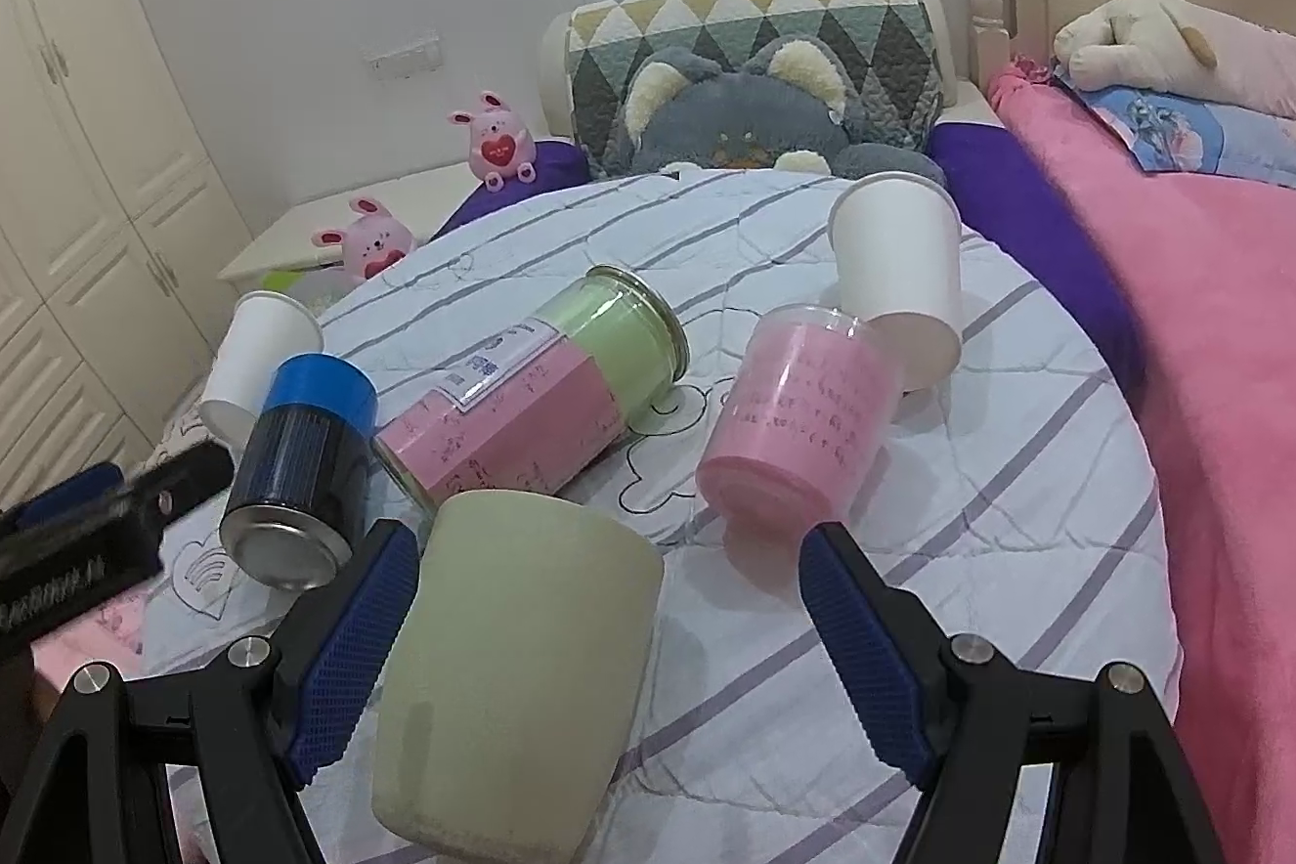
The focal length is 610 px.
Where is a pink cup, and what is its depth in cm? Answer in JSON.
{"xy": [793, 447], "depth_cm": 18.5}
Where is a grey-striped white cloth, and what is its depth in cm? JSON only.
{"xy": [750, 826], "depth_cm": 13.9}
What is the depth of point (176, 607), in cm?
25.5
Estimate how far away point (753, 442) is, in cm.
19.0
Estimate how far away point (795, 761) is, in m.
0.15
